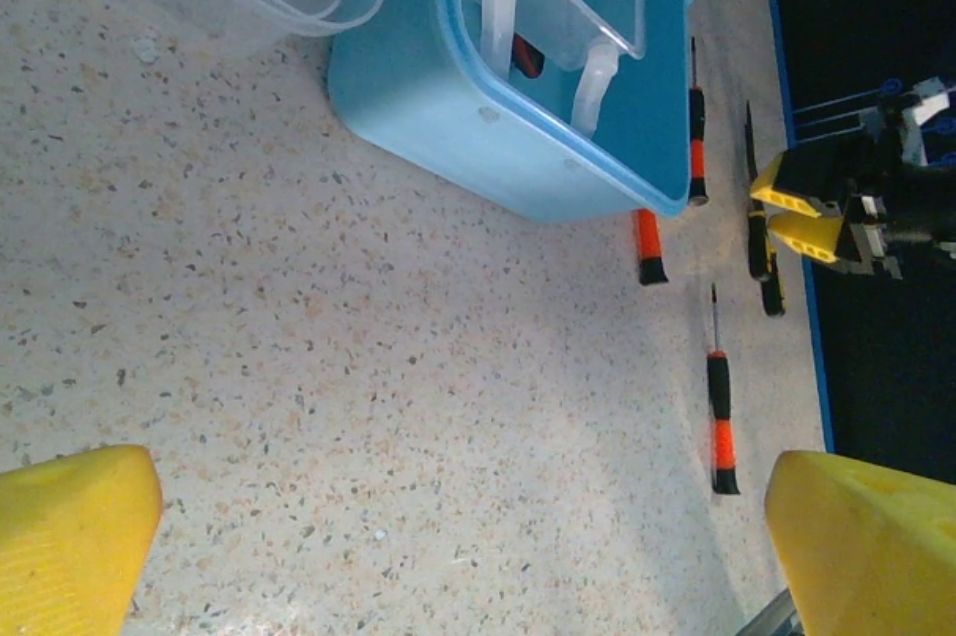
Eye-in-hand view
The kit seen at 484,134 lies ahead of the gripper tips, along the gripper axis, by 13.6cm.
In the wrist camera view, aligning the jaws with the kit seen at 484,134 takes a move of 0.7cm to the right and 1.5cm up.
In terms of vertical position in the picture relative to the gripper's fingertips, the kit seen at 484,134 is further up.
